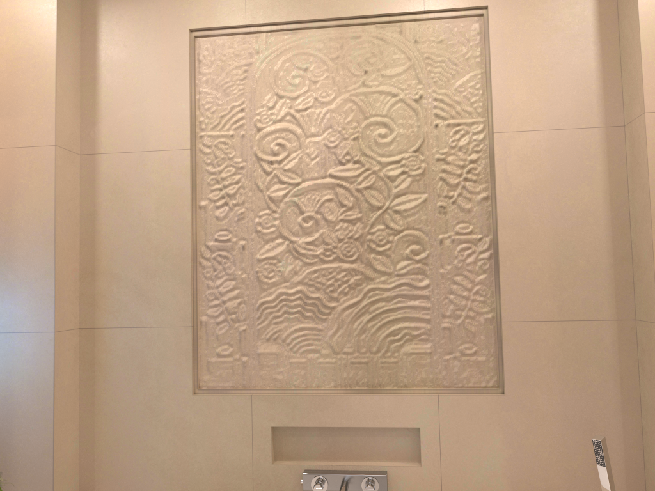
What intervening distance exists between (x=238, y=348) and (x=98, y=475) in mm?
675

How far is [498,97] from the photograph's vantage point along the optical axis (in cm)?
194

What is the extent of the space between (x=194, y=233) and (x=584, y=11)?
61.0 inches

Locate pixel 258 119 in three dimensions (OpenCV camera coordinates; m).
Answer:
(-0.25, -0.46, 2.06)

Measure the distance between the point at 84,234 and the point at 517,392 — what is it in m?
1.62

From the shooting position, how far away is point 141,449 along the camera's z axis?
2009mm

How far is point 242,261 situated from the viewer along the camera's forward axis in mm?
2035

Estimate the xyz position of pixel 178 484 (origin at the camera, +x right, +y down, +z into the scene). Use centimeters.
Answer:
(-52, 84, 199)

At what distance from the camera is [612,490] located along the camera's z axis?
1.65m

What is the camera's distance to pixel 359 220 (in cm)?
200

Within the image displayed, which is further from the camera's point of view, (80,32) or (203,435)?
(80,32)

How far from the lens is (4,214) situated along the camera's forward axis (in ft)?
6.44

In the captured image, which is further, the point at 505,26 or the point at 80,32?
the point at 80,32

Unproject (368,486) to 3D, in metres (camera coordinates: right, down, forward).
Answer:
(0.13, 0.78, 1.82)

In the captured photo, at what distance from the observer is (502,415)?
1.87 m

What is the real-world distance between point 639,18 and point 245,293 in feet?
5.09

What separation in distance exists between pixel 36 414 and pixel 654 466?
1992 mm

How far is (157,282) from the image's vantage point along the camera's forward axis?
2039 mm

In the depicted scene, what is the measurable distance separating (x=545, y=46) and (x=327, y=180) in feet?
2.85

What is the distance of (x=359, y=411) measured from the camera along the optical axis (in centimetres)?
193
